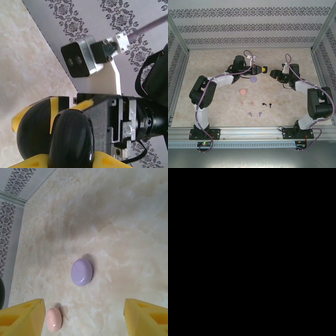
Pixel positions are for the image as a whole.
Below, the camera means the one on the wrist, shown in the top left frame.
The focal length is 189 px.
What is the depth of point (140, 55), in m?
0.555
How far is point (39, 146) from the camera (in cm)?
14.3
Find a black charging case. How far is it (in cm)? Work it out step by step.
Position in the image: (71, 156)
Endpoints: (49, 155), (93, 161)
Apparent span = √((93 - 49)² + (161 - 155)²) = 44 px
True span ≈ 1.9 cm
Depth = focal length × true span / apparent span = 189 × 1.9 / 44 = 8.2 cm
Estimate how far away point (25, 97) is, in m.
0.367
